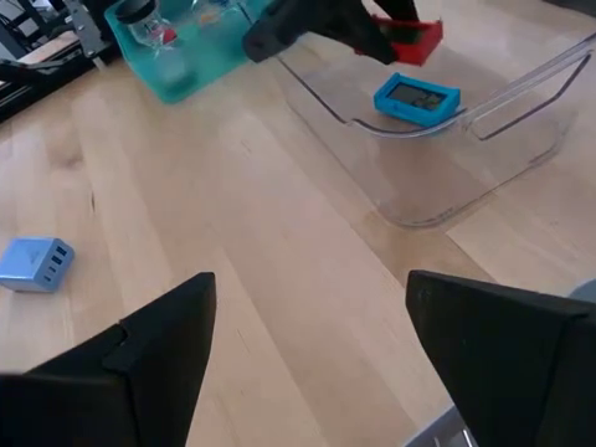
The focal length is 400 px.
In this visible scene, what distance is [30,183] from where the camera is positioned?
0.468m

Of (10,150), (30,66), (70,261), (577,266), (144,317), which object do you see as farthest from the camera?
(30,66)

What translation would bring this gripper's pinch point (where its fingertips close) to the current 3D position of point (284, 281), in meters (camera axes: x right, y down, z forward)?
(-0.016, 0.025, 0.191)

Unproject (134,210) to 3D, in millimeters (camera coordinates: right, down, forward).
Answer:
(-161, -13, 389)

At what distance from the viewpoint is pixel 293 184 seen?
352 millimetres

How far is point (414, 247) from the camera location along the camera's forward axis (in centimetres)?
28.8

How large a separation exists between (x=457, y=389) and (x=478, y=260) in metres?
0.203

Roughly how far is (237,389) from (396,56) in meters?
0.274

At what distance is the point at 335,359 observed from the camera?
25.9 cm

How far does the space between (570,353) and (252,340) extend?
0.241 metres

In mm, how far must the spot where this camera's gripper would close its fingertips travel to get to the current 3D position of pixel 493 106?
154

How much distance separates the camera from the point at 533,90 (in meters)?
0.231

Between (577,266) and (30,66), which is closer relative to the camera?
(577,266)

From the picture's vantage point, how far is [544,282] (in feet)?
0.827

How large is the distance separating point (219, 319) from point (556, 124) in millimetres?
294

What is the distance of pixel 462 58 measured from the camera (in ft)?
1.252

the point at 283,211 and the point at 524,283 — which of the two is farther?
the point at 283,211

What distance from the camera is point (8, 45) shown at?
5.073ft

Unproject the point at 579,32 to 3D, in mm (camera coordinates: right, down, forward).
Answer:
(244, -166, 359)

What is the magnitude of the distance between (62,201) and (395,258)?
1.179 ft

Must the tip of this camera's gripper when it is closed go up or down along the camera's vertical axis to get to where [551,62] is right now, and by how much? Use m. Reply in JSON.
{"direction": "up", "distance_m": 0.098}

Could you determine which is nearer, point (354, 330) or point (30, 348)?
point (354, 330)

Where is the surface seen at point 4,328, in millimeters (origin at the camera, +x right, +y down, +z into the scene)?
(-265, 94, 349)

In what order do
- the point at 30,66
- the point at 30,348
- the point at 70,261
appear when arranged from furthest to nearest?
the point at 30,66 → the point at 70,261 → the point at 30,348

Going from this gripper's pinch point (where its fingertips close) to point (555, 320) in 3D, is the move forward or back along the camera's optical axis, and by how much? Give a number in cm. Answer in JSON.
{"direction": "back", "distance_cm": 4.5}

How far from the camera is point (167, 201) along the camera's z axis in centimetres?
38.4

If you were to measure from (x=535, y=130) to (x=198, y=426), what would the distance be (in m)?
0.321
